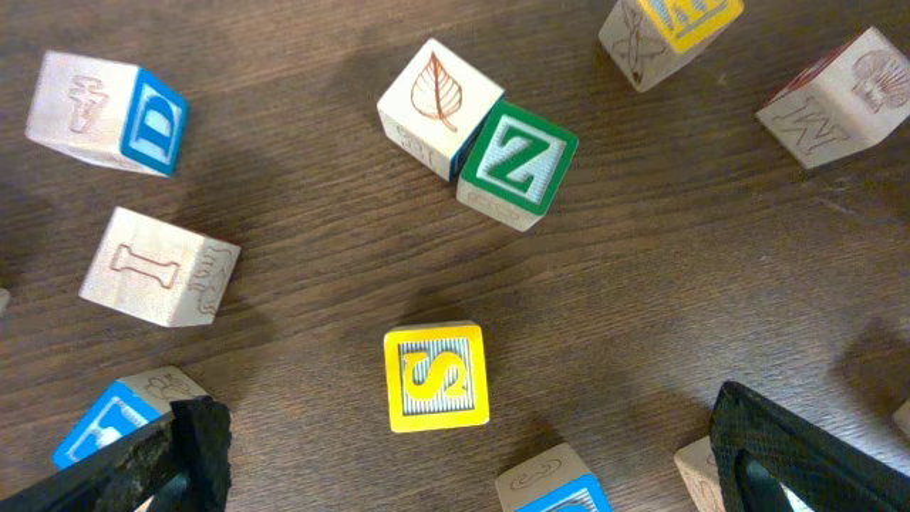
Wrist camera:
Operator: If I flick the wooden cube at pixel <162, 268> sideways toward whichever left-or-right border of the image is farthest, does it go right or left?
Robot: Right
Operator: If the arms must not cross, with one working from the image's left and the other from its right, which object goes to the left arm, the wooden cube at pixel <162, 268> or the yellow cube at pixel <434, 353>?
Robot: The wooden cube
